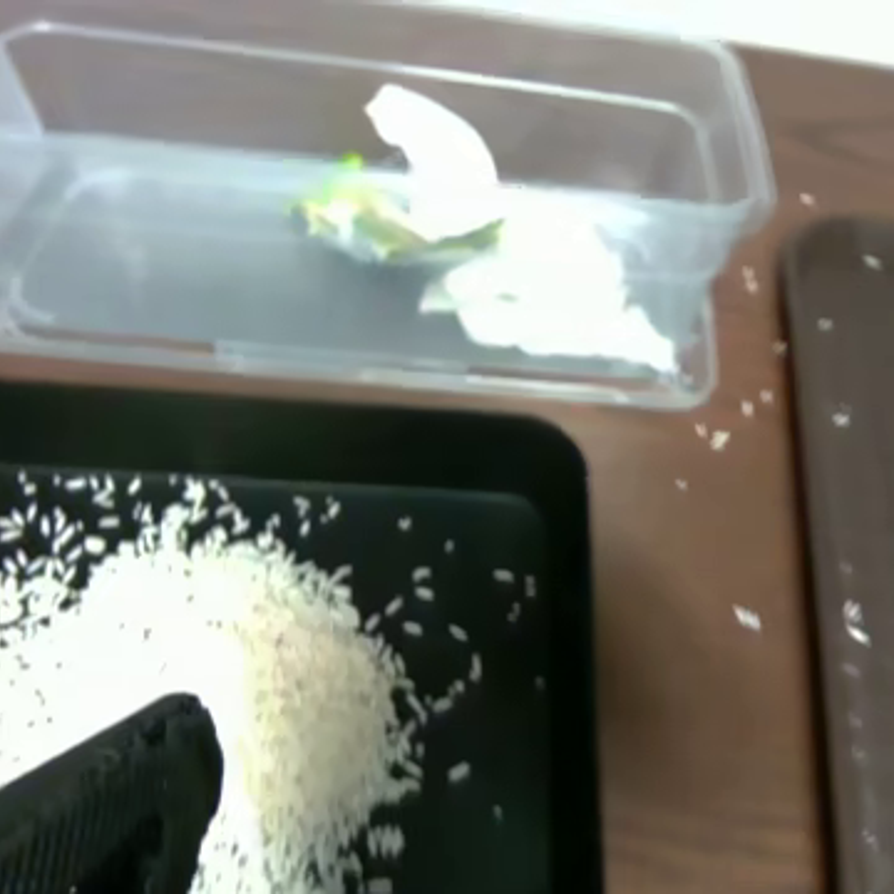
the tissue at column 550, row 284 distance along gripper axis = 23.8cm.
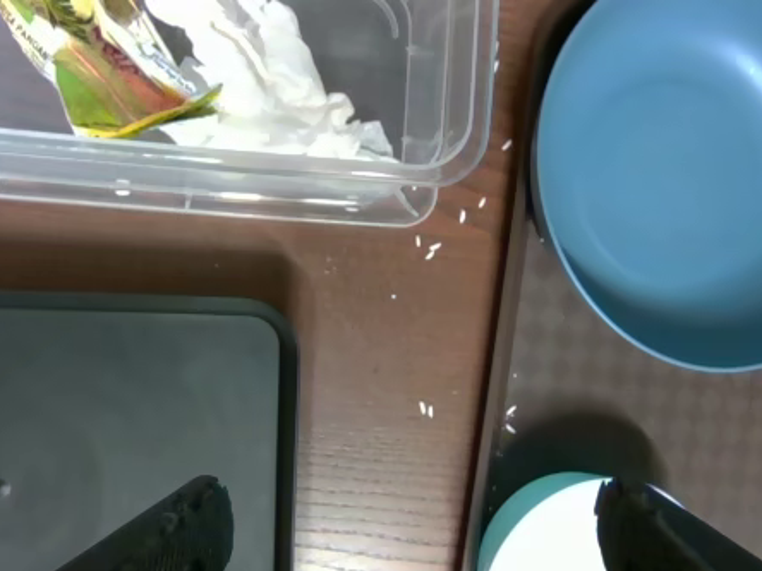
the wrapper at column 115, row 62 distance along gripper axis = 16.4cm.
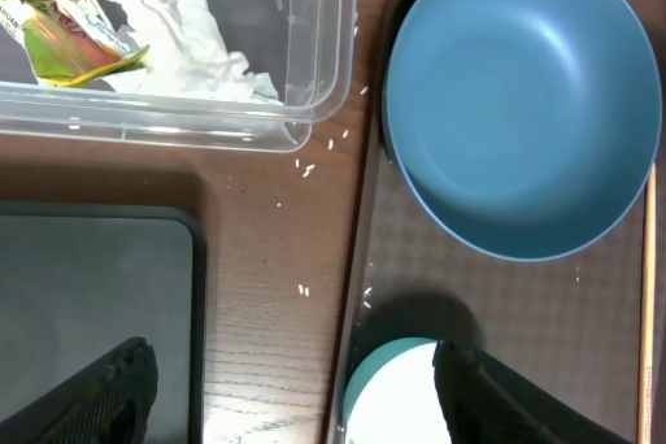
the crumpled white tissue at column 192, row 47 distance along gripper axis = 16.6cm.
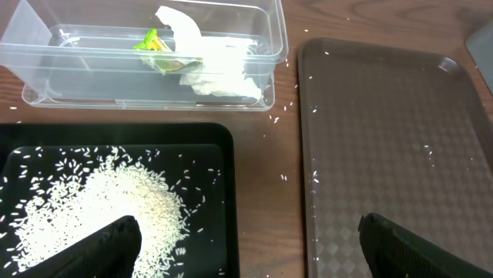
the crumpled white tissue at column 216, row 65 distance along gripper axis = 21.2cm.
